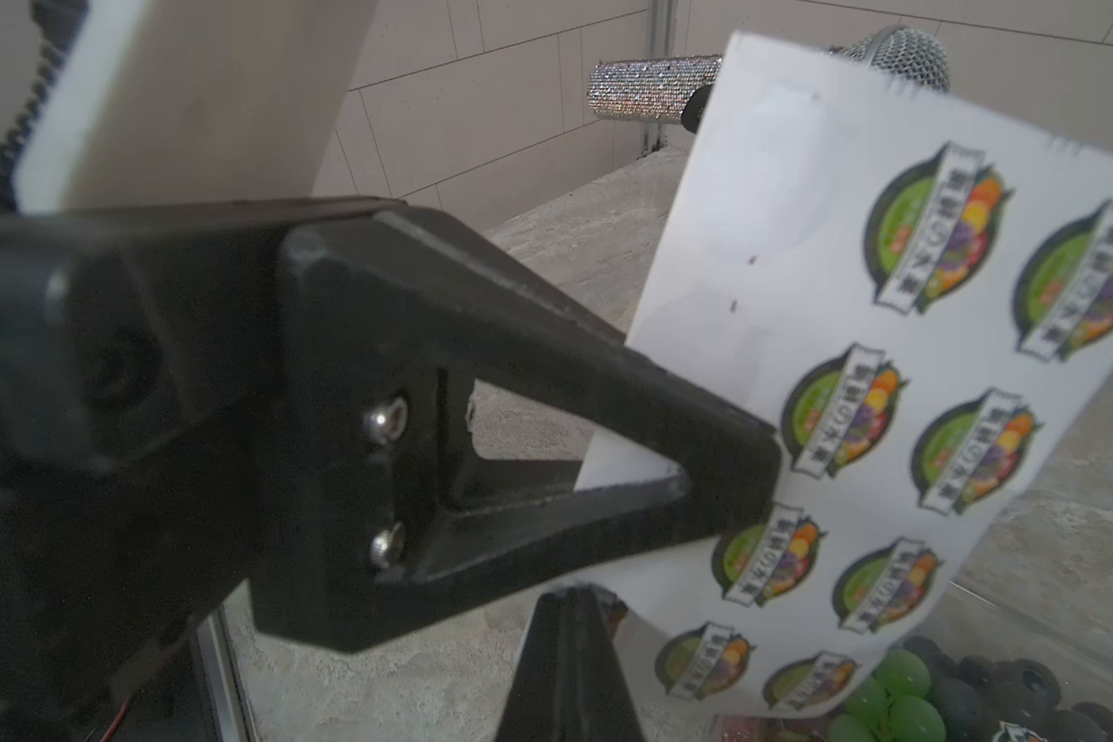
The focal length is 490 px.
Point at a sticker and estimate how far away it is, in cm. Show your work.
Location: (1084, 281)
Edges: (1053, 234), (1111, 329)
Span in pixels = sqrt((1111 - 1053)^2 + (329 - 234)^2) = 111 px
Physical span: about 1.7 cm
Distance = focal length * physical span / span in pixels = 490 * 1.7 / 111 = 7.5 cm
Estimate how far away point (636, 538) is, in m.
0.09
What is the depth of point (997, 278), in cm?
7.4
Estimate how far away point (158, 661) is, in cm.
7.2
